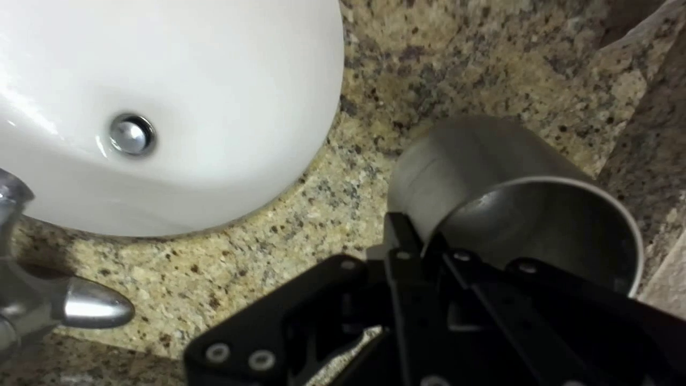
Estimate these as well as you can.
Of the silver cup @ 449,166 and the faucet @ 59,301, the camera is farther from the faucet.
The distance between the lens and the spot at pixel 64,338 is 0.380 m.
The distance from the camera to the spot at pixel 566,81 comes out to 0.303 m.
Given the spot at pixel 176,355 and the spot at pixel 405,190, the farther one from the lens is the spot at pixel 176,355.
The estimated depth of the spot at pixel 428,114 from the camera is 0.311 m.
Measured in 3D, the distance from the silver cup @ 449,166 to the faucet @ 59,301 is 0.357 m.
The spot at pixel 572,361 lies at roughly 0.075 m from the camera.
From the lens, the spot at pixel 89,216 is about 0.368 m away.
